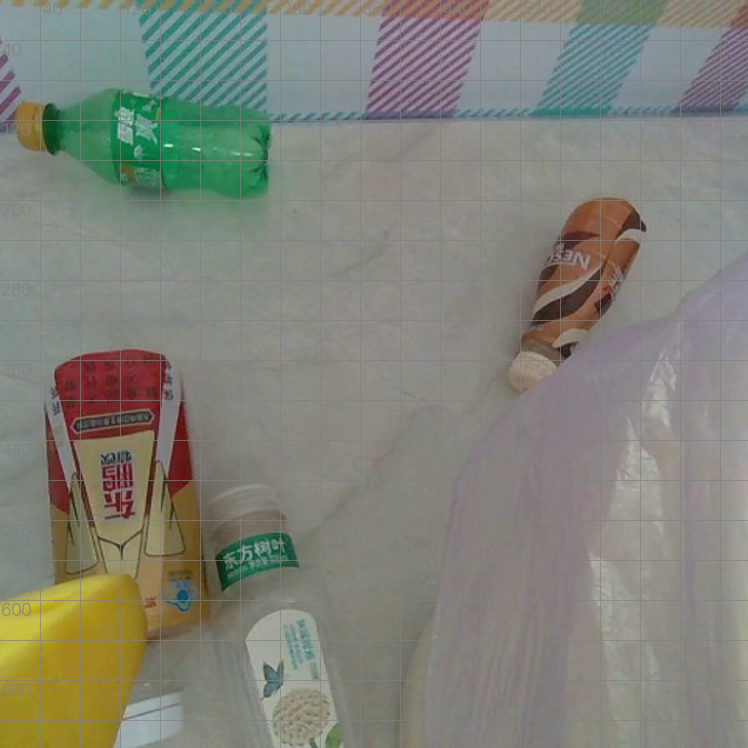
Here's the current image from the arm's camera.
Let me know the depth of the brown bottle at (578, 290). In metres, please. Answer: 0.425 meters
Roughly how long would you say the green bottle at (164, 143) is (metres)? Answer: 0.159 meters
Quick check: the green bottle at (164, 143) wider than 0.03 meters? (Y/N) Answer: Y
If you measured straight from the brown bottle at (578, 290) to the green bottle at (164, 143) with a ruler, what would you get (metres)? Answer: 0.294 meters
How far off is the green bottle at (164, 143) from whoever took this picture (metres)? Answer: 0.399 meters
